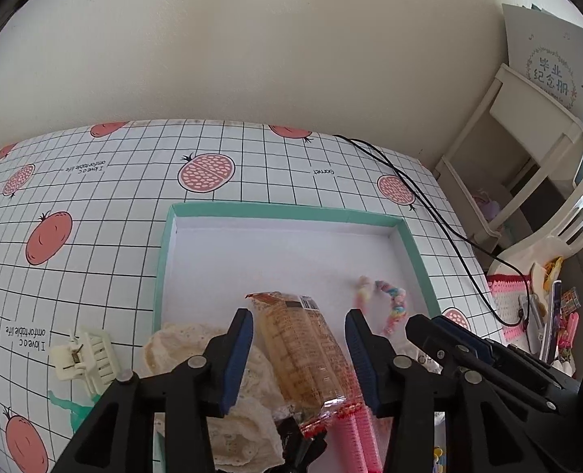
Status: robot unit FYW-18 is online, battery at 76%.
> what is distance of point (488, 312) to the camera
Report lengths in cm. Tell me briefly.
Roughly 24.0 centimetres.
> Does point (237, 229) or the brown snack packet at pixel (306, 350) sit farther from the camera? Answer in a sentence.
That would be point (237, 229).
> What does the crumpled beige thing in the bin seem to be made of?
Thin paper or tissue
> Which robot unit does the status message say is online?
The status message says unit FYW-18 is online.
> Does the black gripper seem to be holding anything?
No, its fingers look open
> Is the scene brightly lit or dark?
Brightly and evenly lit
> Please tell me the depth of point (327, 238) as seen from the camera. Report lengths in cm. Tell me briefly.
23.6 centimetres, roughly.
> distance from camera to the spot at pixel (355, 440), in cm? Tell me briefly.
Close to 11.7 centimetres.
